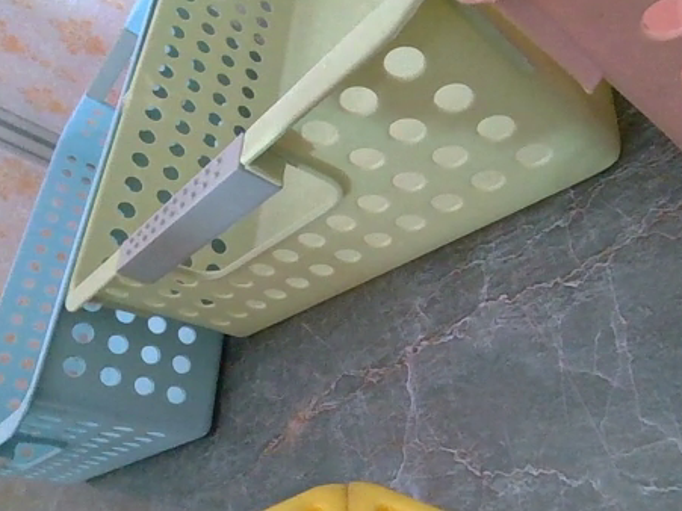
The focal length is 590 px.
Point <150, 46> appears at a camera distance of 319 mm.
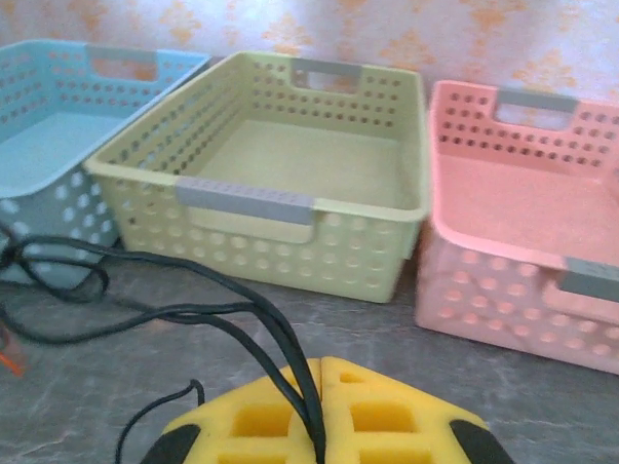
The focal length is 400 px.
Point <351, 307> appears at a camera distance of 270 mm.
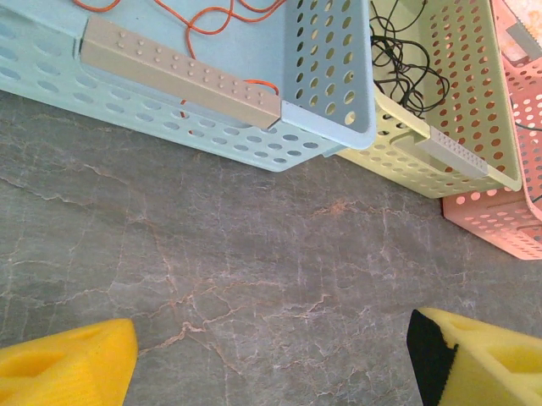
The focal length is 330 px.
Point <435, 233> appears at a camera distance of 351 mm.
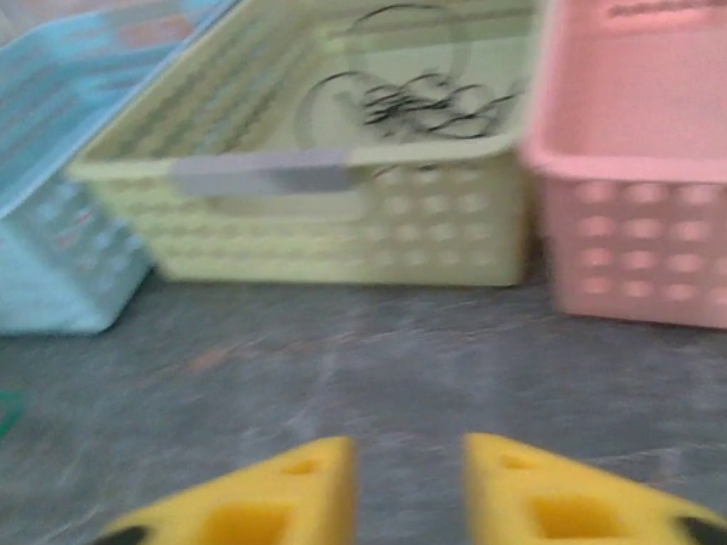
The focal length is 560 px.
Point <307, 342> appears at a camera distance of 258 mm.
